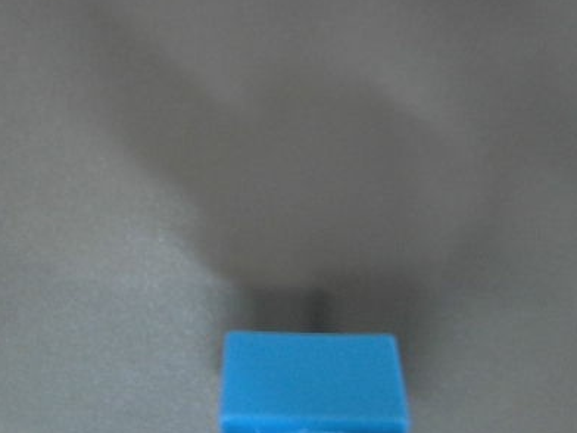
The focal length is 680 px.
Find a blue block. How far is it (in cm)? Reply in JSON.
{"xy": [314, 414], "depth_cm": 11.1}
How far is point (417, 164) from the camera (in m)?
0.122
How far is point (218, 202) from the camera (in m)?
0.129
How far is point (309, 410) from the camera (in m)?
0.112
